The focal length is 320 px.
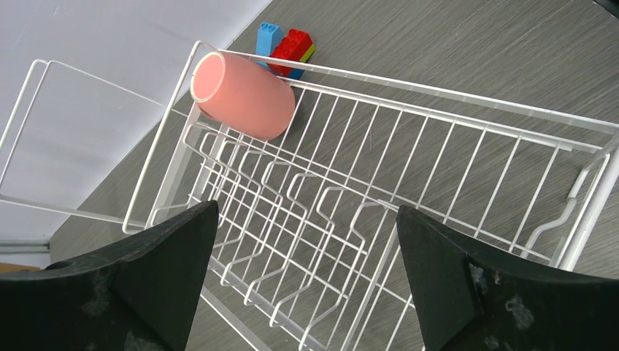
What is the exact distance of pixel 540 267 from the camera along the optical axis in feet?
0.258

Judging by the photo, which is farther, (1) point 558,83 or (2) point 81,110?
(2) point 81,110

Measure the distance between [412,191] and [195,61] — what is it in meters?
0.462

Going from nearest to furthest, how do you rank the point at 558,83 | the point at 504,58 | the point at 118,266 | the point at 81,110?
the point at 118,266, the point at 558,83, the point at 504,58, the point at 81,110

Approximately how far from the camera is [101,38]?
495mm

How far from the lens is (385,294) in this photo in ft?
1.086

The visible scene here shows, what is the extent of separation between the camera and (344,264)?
1.155ft

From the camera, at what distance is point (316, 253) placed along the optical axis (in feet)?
1.243

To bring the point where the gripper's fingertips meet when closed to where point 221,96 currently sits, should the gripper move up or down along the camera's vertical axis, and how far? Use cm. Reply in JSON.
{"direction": "up", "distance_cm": 9.8}

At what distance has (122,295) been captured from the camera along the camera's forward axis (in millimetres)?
77

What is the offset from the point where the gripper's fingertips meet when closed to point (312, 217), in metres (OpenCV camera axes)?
(0.005, 0.034, 0.242)

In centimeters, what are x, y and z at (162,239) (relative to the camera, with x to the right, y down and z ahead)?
(-4.6, 2.0, 9.8)

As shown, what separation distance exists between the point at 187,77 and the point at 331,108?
33.8 cm

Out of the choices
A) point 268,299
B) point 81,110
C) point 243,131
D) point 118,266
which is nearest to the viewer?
point 118,266

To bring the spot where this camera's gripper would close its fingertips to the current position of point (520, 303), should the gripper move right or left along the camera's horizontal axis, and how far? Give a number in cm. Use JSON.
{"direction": "right", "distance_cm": 4.5}

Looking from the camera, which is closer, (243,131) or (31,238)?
(243,131)

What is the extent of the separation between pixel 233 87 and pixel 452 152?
9.25 inches

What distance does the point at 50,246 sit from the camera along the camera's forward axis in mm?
826

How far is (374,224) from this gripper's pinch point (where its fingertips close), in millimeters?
213

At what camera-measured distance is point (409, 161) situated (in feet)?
1.082

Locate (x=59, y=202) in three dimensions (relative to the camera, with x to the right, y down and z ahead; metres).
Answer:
(-0.613, 0.064, 0.760)

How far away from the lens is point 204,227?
0.441 feet

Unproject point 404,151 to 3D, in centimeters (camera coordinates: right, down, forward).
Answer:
(10.4, -2.9, 35.3)

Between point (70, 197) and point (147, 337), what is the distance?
85.9 cm

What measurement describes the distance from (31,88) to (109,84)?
0.369 ft

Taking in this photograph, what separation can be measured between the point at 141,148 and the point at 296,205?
43.4 cm

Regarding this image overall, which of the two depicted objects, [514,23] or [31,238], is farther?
[31,238]
